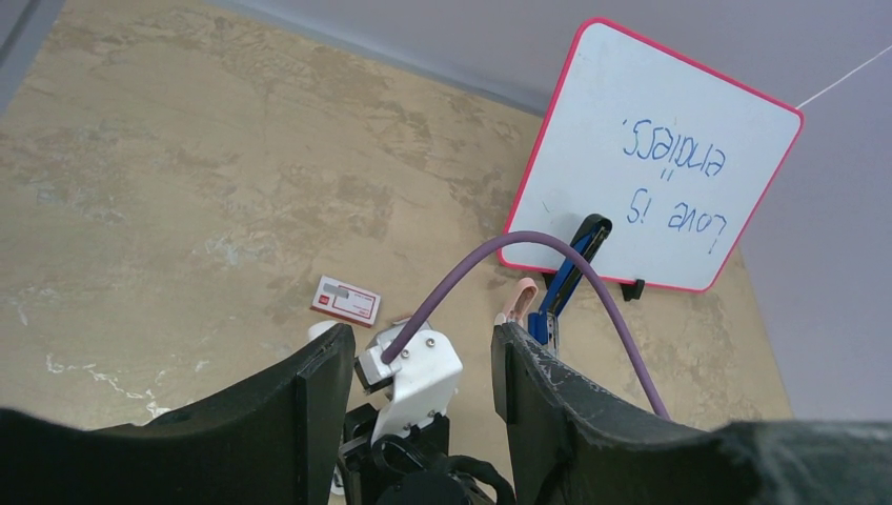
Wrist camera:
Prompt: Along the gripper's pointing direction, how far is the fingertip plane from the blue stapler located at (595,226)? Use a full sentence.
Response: In the gripper's forward direction, the gap from the tips to the blue stapler located at (595,226) measures 29.9 centimeters.

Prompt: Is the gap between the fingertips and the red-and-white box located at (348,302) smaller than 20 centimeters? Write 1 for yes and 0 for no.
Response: 0

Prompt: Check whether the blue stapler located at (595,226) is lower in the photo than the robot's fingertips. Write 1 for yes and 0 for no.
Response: 0.

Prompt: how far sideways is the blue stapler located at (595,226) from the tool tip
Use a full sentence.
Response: The left-right offset of the blue stapler located at (595,226) with respect to the end effector is 17.5 centimeters to the right.

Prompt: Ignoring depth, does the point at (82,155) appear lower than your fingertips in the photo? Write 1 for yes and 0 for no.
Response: 0.

